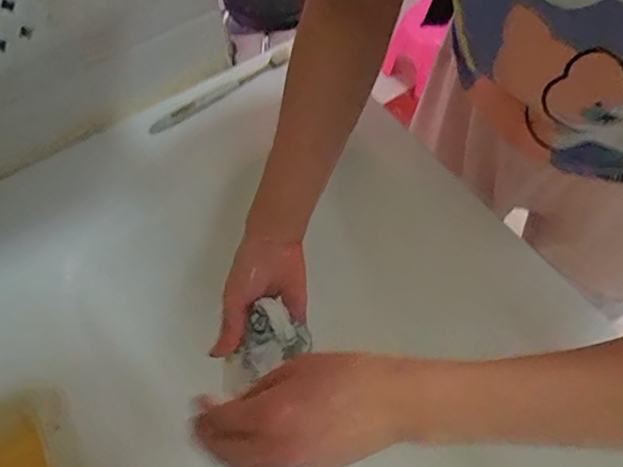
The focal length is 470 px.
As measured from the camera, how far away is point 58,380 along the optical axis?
0.415m

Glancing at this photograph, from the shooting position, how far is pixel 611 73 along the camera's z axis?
0.844 ft

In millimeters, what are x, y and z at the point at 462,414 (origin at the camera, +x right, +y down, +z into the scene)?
(83, 100, 262)

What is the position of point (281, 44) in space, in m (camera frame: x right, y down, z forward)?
(-0.036, -0.222, 0.548)

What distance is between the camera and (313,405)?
0.269 metres

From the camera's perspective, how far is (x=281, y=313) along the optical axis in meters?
0.401

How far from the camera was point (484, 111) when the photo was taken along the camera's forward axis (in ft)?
1.544

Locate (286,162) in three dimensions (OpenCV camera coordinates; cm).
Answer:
(-2.3, -6.2, 40.8)

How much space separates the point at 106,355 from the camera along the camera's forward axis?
0.443m

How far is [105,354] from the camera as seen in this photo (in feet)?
1.452

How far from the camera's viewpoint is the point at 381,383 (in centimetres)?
27.3

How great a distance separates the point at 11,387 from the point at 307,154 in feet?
1.072

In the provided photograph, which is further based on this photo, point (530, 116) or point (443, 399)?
point (530, 116)

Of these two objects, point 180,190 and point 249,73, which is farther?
point 249,73

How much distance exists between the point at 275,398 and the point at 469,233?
1.611ft

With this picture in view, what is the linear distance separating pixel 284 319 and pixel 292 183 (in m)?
0.120

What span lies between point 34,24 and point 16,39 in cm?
1.4

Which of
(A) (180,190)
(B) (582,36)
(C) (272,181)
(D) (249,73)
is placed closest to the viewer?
(B) (582,36)

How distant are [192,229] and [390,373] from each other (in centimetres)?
28.9

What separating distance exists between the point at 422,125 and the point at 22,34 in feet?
1.470

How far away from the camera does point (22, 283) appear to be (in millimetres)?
397

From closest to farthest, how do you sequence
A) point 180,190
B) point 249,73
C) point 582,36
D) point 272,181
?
1. point 582,36
2. point 272,181
3. point 180,190
4. point 249,73

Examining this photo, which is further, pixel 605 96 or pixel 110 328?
pixel 110 328
